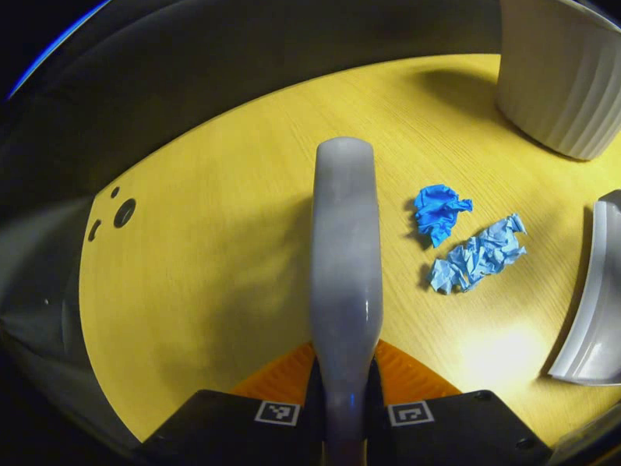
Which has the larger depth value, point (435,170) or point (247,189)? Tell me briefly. Point (247,189), it's more distant.
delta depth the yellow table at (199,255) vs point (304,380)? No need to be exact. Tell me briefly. 14 centimeters, approximately.
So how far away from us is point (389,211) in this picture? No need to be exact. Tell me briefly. Somewhere near 20 centimeters.
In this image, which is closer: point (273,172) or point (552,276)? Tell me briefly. Point (552,276) is closest.
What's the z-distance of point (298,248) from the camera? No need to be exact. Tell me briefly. The camera is 21 centimeters from point (298,248).
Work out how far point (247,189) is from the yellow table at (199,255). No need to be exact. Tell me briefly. Roughly 9 centimeters in a straight line.
